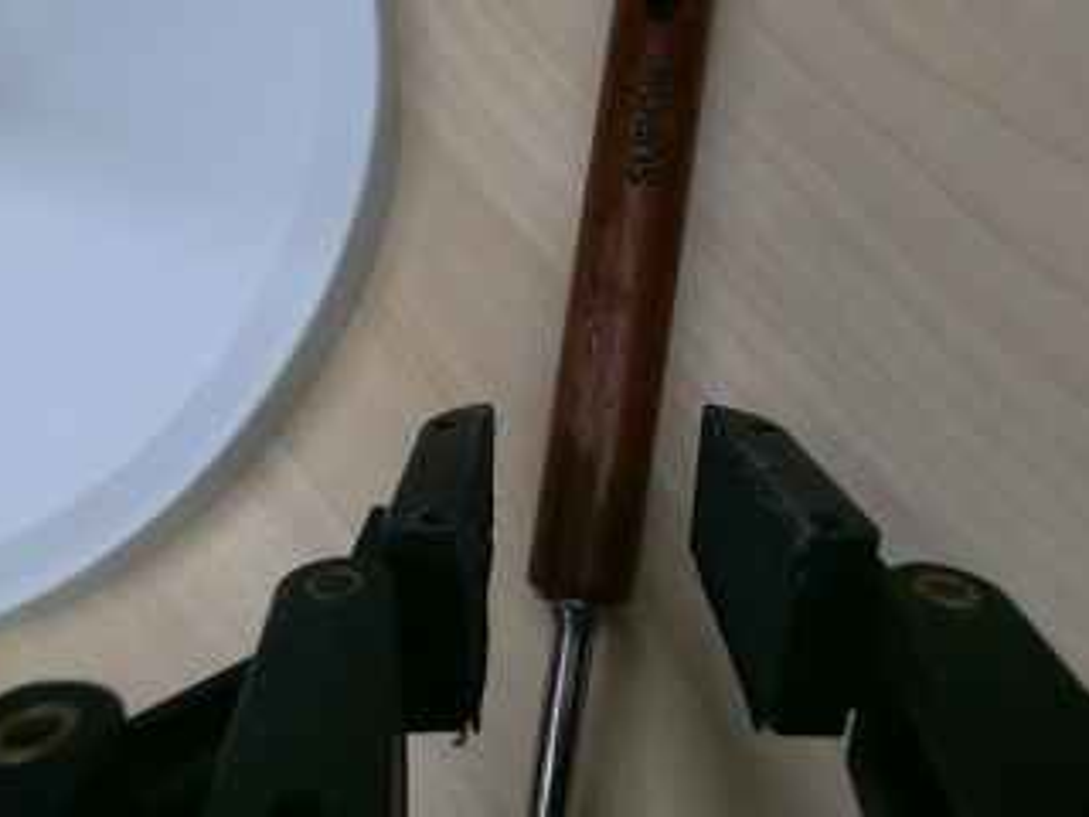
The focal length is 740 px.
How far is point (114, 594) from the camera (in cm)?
14.0
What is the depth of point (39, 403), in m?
0.135
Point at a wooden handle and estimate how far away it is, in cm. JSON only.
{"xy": [641, 161], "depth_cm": 12.5}
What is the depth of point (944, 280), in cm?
13.2
